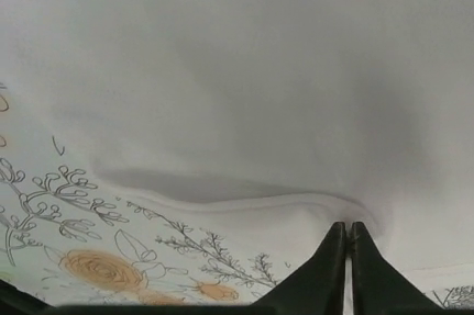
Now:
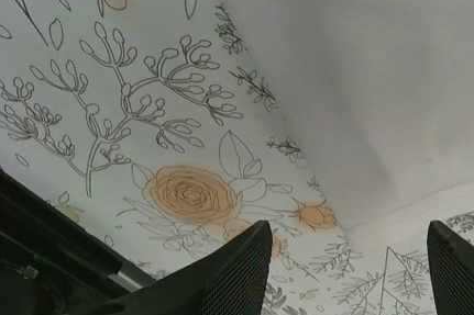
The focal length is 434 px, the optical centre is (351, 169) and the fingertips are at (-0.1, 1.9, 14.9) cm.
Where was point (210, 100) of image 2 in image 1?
[97, 208]
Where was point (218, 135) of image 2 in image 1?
[111, 232]
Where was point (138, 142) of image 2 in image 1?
[44, 232]
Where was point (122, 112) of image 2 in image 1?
[25, 212]
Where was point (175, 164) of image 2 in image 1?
[81, 248]
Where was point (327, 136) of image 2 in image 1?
[205, 238]
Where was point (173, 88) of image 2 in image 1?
[63, 199]
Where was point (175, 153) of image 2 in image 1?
[78, 241]
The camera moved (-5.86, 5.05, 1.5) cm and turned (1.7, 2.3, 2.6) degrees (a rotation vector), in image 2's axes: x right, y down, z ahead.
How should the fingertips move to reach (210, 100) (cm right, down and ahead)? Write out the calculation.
In image 1: (97, 208)
Lens distortion: small
Without the rotation = (97, 208) rotated by (-1.7, -2.3, -2.6) degrees = (74, 234)
Disparity in x = 74 - 210 = -136 px
Pixels from centre = 74 - 351 = -277 px
Depth = (focal length × move right - pixels from centre × move ahead) / disparity = (434 × (-5.86) - (-277) × 1.5) / (-136) = (-2543.24 - (-415.5)) / (-136) = -2127.74 / (-136) = 15.6 cm
Right of the camera = (x - centre x) × depth / focal length = (210 - 351) × 15.6 / 434 = -5.1 cm
Down from the camera = (y - centre y) × depth / focal length = (100 - 169) × 15.6 / 434 = -2.5 cm
Offset = (right, down, depth) - fingertips = (-5.1, -2.5, 15.6) - (-0.1, 1.9, 14.9) = (-5.0, -4.4, 0.7) cm
Is that point where the fingertips would close? no
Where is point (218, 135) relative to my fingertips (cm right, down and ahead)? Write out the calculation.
In image 1: (111, 232)
Lens distortion: small
Without the rotation = (111, 232) rotated by (-1.7, -2.3, -2.6) degrees = (90, 258)
Disparity in x = 90 - 218 = -128 px
Pixels from centre = 90 - 351 = -261 px
Depth = (focal length × move right - pixels from centre × move ahead) / disparity = (434 × (-5.86) - (-261) × 1.5) / (-128) = (-2543.24 - (-391.5)) / (-128) = -2151.74 / (-128) = 16.8 cm
Right of the camera = (x - centre x) × depth / focal length = (218 - 351) × 16.8 / 434 = -5.1 cm
Down from the camera = (y - centre y) × depth / focal length = (135 - 169) × 16.8 / 434 = -1.3 cm
Offset = (right, down, depth) - fingertips = (-5.1, -1.3, 16.8) - (-0.1, 1.9, 14.9) = (-5.0, -3.2, 1.9) cm
Is that point where the fingertips would close? no
